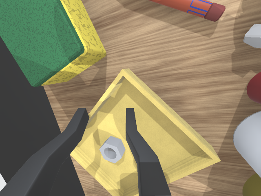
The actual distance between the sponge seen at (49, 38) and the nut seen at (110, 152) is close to 13 cm.
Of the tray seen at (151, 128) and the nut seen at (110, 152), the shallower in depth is the tray.
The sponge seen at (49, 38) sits 8 cm from the camera.
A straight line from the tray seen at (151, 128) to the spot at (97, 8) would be 13 cm long.
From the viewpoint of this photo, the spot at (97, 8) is 10 cm away.
